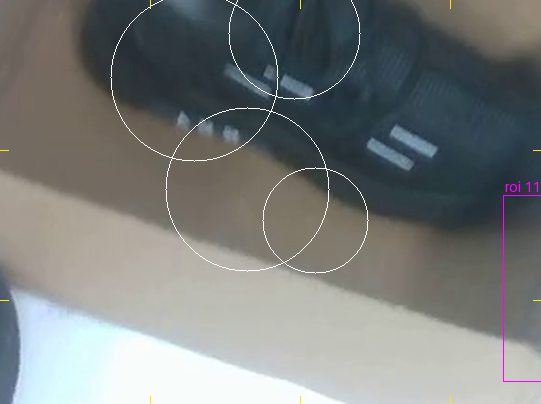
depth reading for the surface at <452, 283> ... 527 millimetres
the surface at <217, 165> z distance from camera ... 551 millimetres
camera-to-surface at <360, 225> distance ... 540 millimetres
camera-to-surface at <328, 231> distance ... 538 millimetres
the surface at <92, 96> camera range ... 566 millimetres
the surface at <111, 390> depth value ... 498 millimetres
